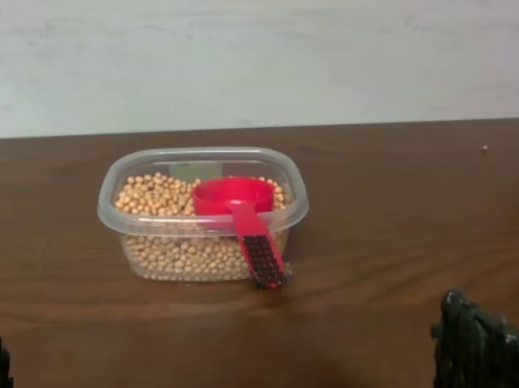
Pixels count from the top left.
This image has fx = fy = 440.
**Quick check: fingertips to the red scoop, along the approach axis, how far? Report lengths in millimetres. Reply in plain English.**
Still 210 mm.

**How much do the fingers need to go left or right to get in line with the red scoop? Report lengths in millimetres. Reply in plain English.**
Approximately 24 mm to the right.

